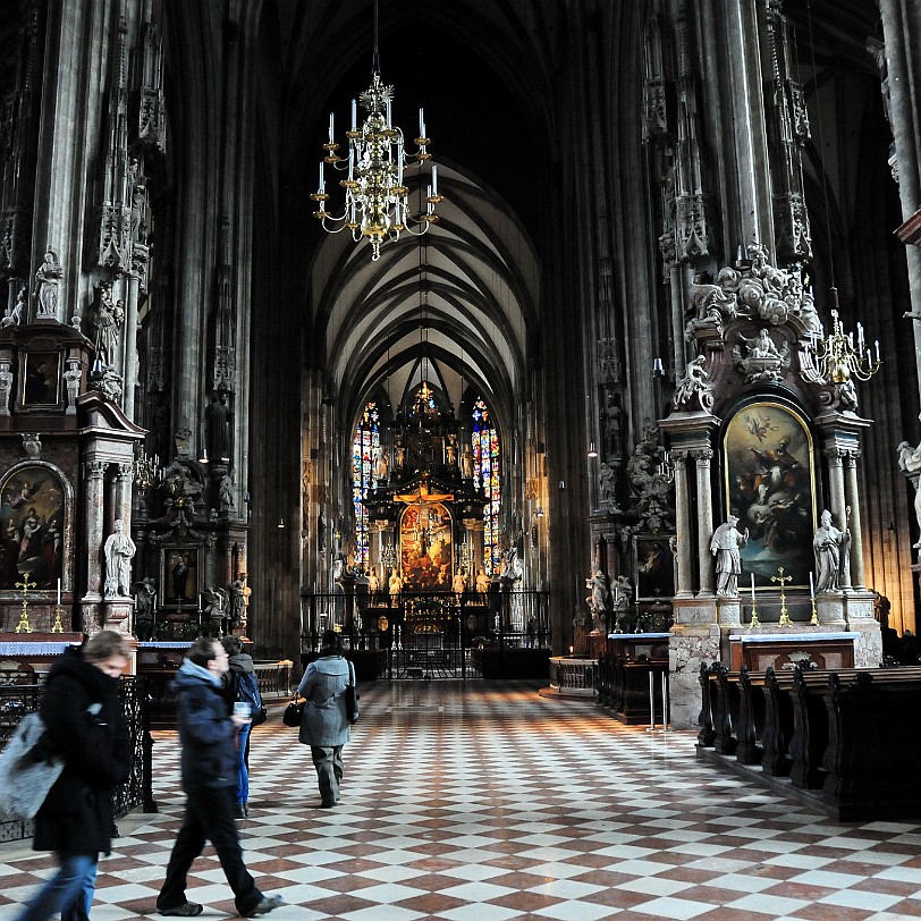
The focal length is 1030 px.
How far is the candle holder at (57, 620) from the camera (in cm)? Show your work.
Edges: (56, 604), (59, 633)
Real span ≈ 40.7 cm
Apparent span = √((59 − 56)² + (633 − 604)²) = 29 px
Depth = focal length × real span / apparent span = 1030 × 40.7 / 29 = 1445.6 cm
